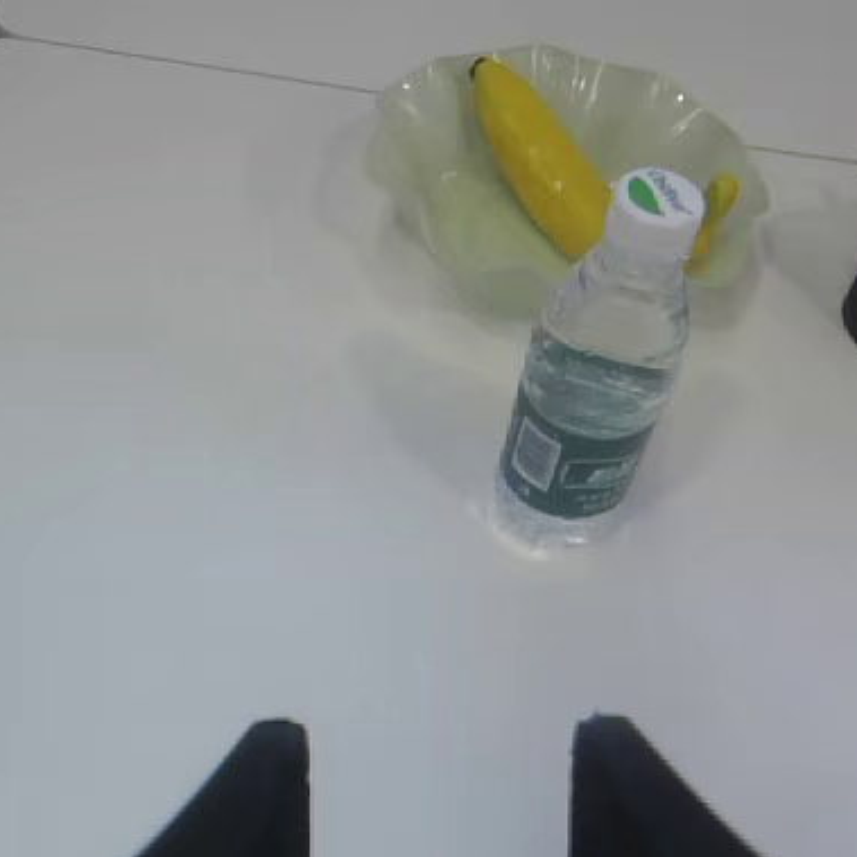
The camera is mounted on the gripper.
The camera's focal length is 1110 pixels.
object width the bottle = 6 centimeters
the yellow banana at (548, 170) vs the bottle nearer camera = The bottle
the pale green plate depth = 66 centimeters
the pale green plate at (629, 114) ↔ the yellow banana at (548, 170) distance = 8 centimeters
